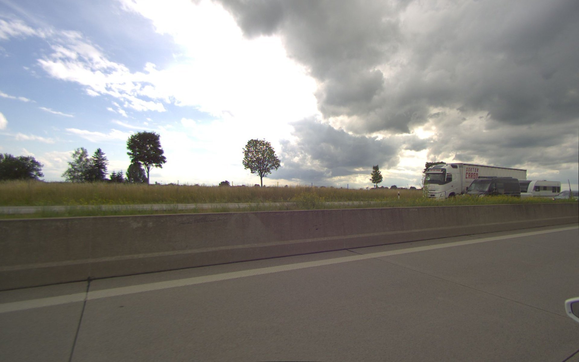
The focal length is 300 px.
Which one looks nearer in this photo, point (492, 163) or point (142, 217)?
point (142, 217)

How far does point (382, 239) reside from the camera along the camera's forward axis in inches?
301

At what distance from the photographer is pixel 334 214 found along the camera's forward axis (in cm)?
700

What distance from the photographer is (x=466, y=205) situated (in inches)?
391

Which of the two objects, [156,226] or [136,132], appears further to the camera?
[136,132]

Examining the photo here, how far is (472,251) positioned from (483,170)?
3120 cm

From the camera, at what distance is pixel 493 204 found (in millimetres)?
10747

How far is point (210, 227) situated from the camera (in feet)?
18.1

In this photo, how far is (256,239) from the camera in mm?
5911

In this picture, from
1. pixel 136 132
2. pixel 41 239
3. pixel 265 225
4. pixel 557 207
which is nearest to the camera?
pixel 41 239

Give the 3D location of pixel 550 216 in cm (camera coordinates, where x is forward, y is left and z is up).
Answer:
(1304, -1139, -140)

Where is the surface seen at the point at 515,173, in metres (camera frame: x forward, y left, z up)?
(36.24, -27.36, 1.08)

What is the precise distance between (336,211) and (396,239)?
82.2 inches

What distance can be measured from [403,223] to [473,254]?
77.9 inches

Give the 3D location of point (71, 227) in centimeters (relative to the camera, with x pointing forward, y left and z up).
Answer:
(444, 330, -64)

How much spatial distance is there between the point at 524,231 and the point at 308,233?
27.2 ft

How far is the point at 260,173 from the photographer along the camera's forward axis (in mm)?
41004

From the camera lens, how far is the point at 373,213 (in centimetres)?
767

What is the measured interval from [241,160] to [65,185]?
1997 centimetres

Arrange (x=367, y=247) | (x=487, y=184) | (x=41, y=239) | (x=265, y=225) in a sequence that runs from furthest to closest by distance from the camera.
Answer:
(x=487, y=184), (x=367, y=247), (x=265, y=225), (x=41, y=239)

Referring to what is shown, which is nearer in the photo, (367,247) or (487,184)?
(367,247)

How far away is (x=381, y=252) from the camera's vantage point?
21.5 feet

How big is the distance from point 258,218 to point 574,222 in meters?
14.7
